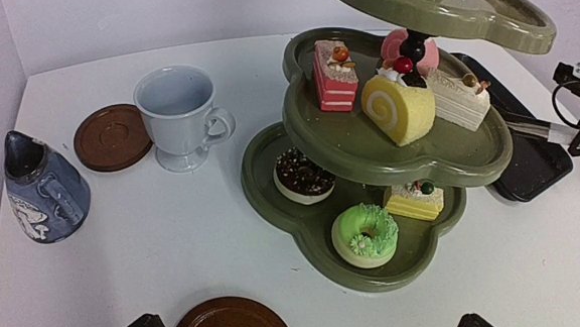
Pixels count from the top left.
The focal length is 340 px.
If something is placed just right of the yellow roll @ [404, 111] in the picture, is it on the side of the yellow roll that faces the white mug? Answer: no
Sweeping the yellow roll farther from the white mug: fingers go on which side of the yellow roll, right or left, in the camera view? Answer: left
